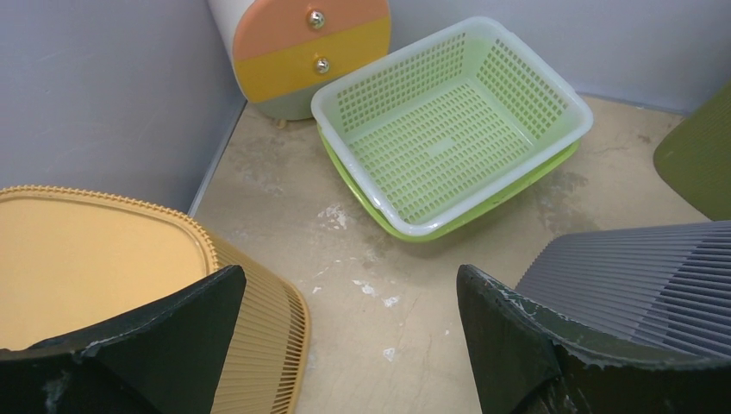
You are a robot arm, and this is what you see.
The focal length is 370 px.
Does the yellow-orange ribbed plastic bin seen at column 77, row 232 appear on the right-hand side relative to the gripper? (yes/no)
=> no
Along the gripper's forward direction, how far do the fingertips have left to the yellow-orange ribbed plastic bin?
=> 2.8 inches
